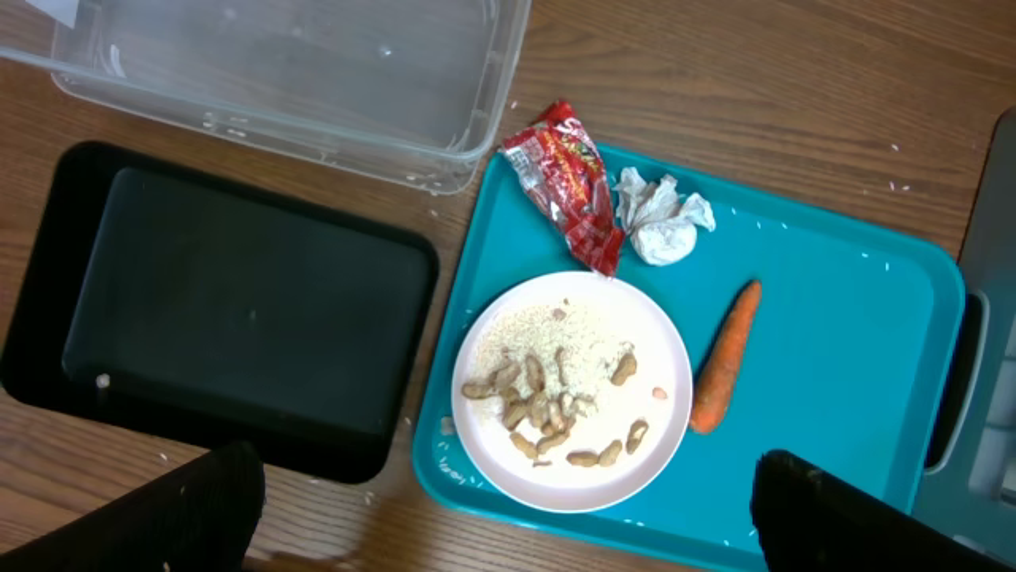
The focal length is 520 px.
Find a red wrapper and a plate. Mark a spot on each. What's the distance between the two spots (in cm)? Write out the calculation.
Red wrapper: at (551, 153), depth ≈ 38.4 cm
Plate: at (562, 486), depth ≈ 40.6 cm
Difference across the image ≈ 25.7 cm
Depth difference = 40.6 - 38.4 = 2.2 cm
Straight-line distance = √(difference across the image² + depth difference²) = √(25.7² + 2.2²) = 25.8 cm
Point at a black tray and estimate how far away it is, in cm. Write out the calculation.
Pixel: (224, 296)
Edge pixels: (31, 263), (408, 371)
Size in the image = √((408 - 31)² + (371 - 263)²) = 392 px
Actual size ≈ 27.3 cm
Depth = focal length · actual size / size in the image = 520 · 27.3 / 392 = 36.2 cm
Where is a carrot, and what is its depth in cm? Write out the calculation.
Pixel: (715, 390)
Edge pixels: (700, 433), (749, 283)
Size in the image = √((749 - 700)² + (433 - 283)²) = 158 px
Actual size ≈ 12.5 cm
Depth = focal length · actual size / size in the image = 520 · 12.5 / 158 = 41.1 cm
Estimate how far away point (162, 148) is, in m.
0.390
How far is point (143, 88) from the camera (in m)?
0.305
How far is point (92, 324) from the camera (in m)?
0.387
